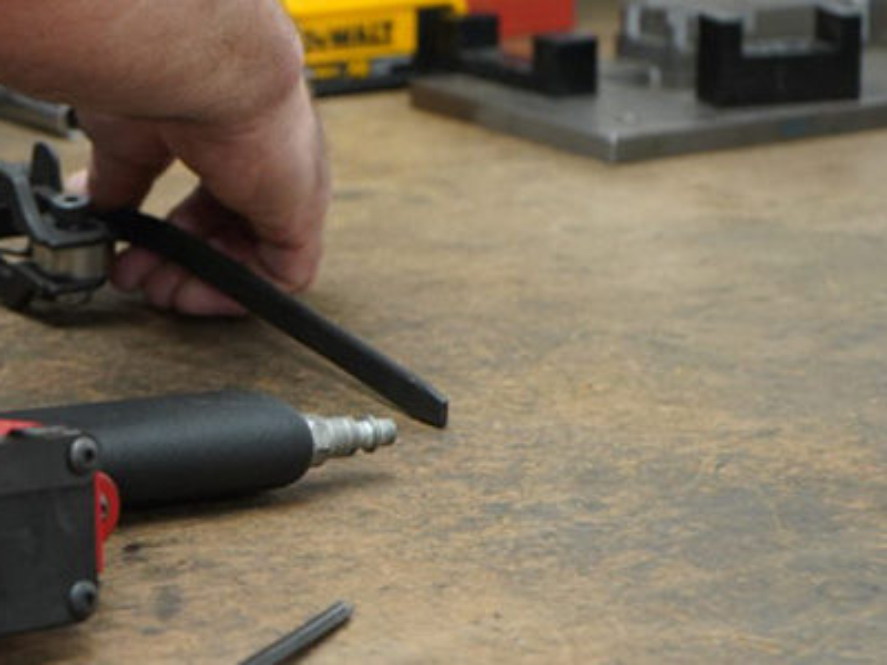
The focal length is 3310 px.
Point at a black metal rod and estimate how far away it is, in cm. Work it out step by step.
Position in the image: (287, 313)
Opposite edges: (118, 211), (446, 415)
Apparent span = sqrt((446 - 118)**2 + (415 - 211)**2) = 386 px
Physical span ~ 13.6 cm
Distance from the camera = focal length * physical span / apparent span = 3310 * 13.6 / 386 = 116.6 cm
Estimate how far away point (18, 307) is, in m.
1.248
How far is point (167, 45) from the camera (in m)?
1.052
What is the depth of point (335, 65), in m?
1.667
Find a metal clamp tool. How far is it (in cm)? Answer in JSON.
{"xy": [89, 251], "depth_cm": 123.6}
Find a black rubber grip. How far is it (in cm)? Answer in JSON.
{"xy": [185, 444], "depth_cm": 99.5}
